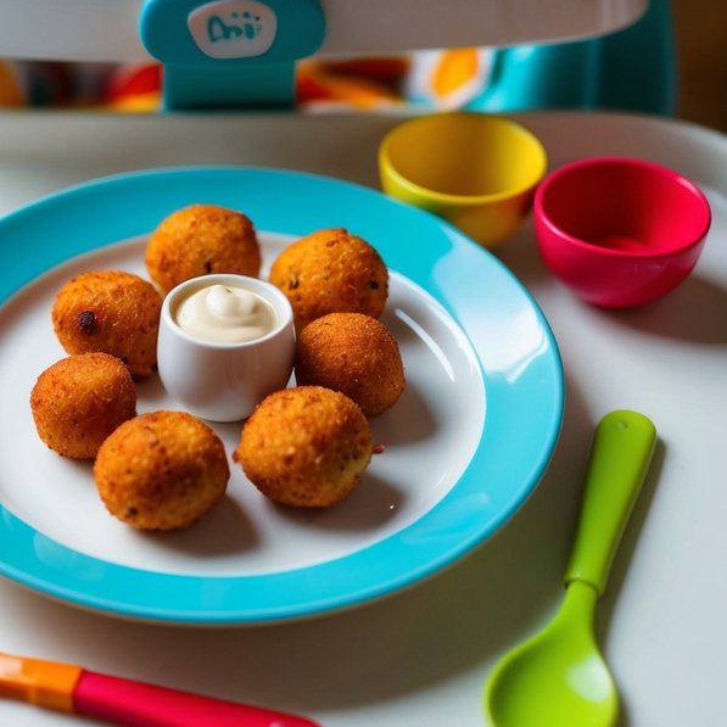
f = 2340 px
Question: Judging by the image, how wide do you think the pink bowl at <619, 228> is? (Unit: mm)
Answer: 65 millimetres

Question: The green plastic spoon at <564, 650> vs the pink bowl at <619, 228>, which is nearer the lens?
Answer: the green plastic spoon

Question: Distance of the green plastic spoon at <564, 650> relative to the pink bowl at <619, 228>? (Unit: mm)
Answer: 213 millimetres

